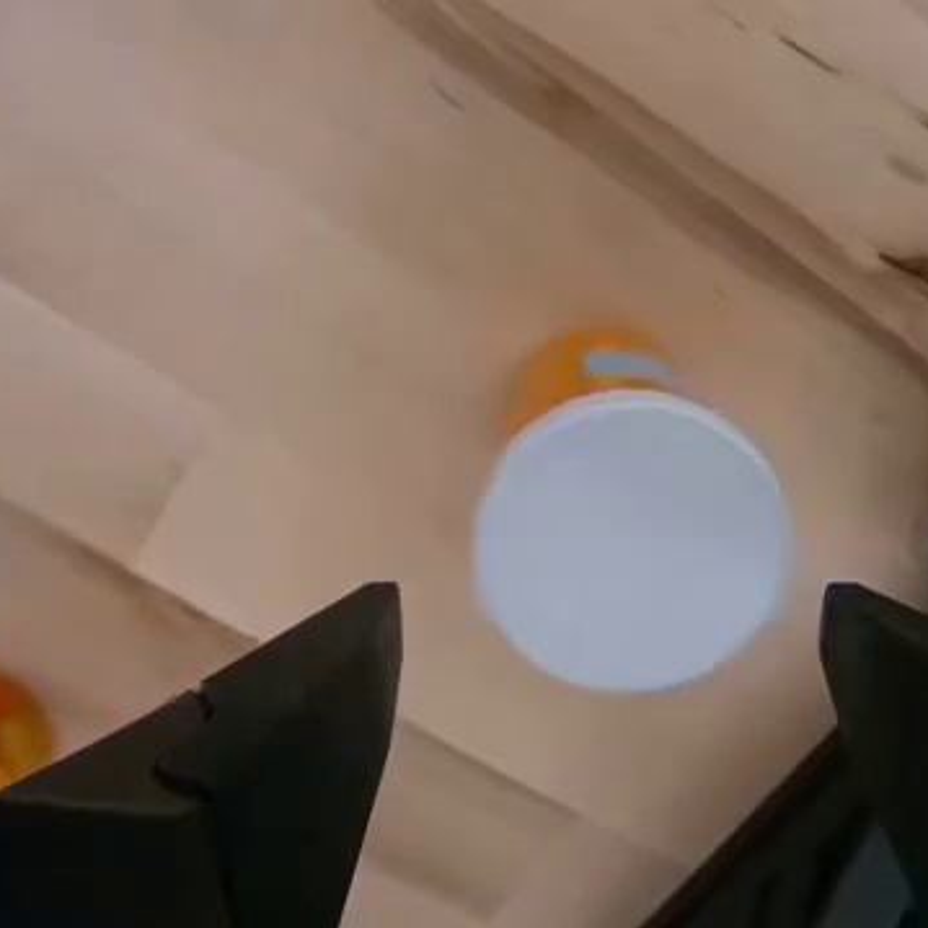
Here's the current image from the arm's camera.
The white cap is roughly 4 cm across.
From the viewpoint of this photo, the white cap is 11 cm away.
